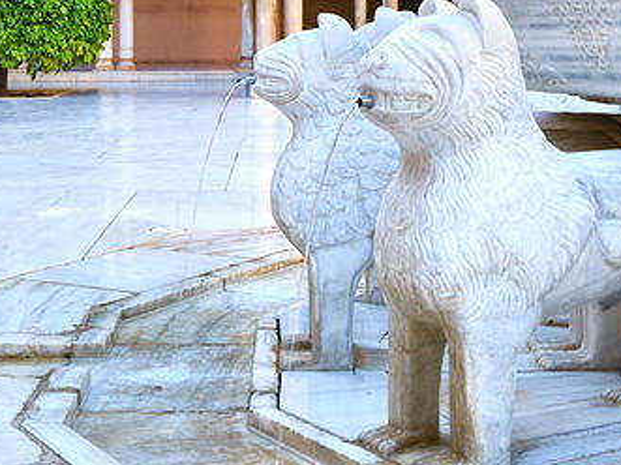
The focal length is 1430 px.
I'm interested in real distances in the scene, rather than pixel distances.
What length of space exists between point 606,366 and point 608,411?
0.44 m

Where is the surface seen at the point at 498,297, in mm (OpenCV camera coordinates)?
(333, 113, 2578)

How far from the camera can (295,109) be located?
3488 millimetres

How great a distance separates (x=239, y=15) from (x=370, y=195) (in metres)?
17.2

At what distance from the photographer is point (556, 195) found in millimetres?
2660

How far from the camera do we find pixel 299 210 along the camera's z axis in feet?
11.3

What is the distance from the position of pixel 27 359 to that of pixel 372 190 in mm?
1026

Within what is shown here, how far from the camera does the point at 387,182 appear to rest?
11.4 ft

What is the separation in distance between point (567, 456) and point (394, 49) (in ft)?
2.84

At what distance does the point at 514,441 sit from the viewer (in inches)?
113

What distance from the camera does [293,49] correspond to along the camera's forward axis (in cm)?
346

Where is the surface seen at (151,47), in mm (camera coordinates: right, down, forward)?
(-2323, -2690, 20561)

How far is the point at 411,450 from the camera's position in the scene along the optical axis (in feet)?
9.12

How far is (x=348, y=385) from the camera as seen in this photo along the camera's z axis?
3342 millimetres

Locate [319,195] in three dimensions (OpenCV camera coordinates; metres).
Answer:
(0.02, -0.09, 3.44)

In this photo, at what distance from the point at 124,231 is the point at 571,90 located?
2.95 meters

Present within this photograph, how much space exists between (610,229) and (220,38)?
18040 mm

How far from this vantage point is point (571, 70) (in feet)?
9.60
